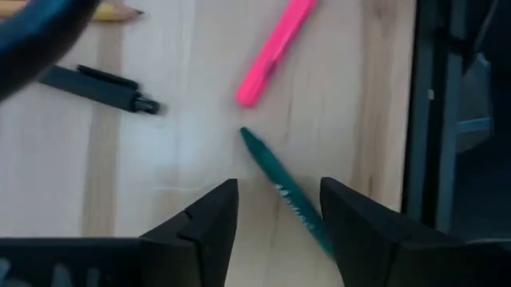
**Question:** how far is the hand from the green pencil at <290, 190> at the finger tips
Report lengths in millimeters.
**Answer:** 5 mm

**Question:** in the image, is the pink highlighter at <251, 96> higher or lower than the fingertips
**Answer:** higher

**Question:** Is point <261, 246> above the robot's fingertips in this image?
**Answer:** no

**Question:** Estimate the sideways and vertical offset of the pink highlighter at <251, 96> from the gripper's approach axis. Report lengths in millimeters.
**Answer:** left 13 mm and up 38 mm

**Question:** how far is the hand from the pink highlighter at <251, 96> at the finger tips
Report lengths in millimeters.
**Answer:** 43 mm

